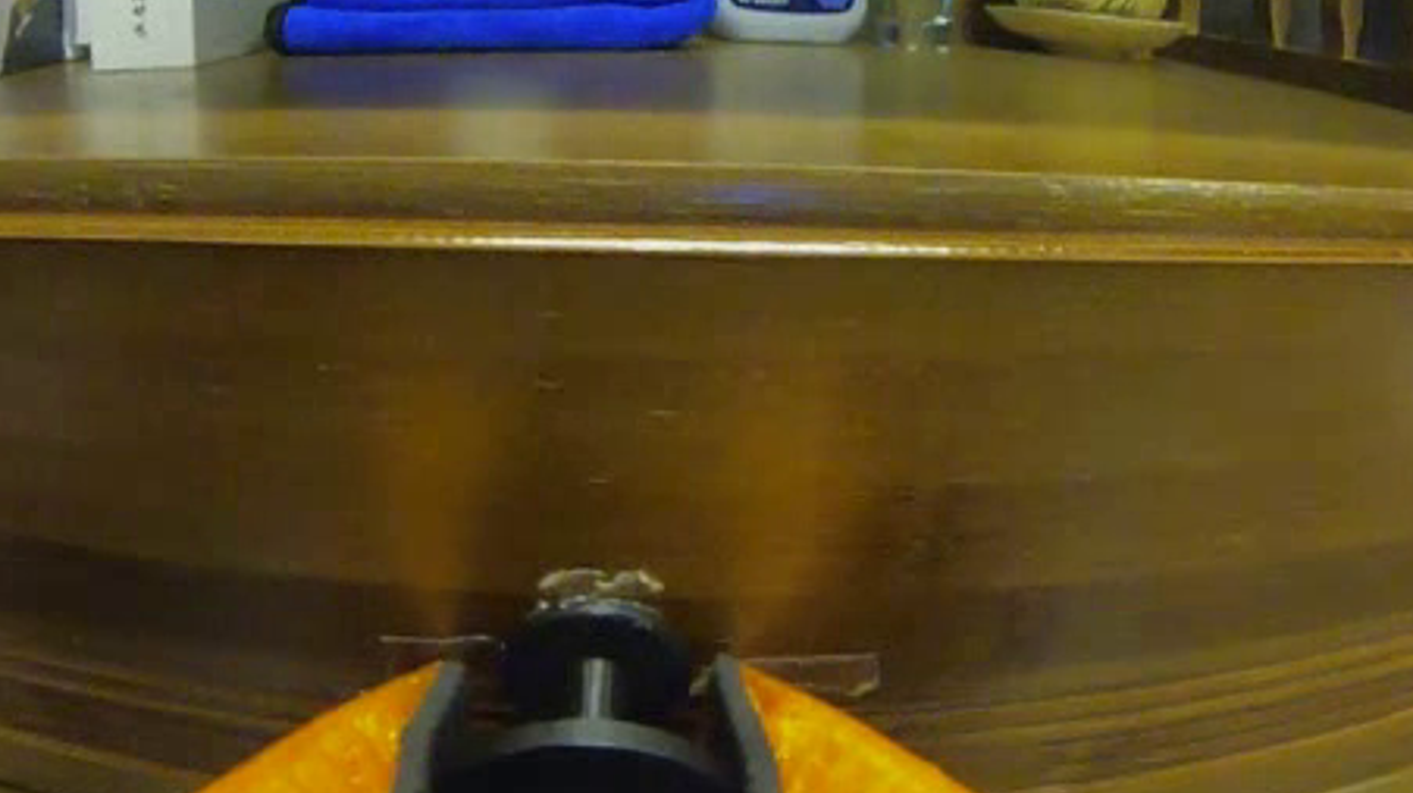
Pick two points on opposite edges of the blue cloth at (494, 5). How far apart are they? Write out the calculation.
Real size ≈ 13.2 cm
Edges: (276, 9), (709, 3)
Size in the image = √((709 − 276)² + (9 − 3)²) = 433 px
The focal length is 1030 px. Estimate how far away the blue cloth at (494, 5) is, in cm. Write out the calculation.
Depth = focal length × real size ÷ size in the image = 1030 × 13.2 ÷ 433 = 31.4 cm
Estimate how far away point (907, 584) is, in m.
0.14
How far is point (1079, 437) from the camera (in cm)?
13.2
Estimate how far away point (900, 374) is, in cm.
13.0
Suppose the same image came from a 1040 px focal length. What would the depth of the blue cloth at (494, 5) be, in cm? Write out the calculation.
Depth = focal length × real size ÷ size in the image = 1040 × 13.2 ÷ 433 = 31.7 cm
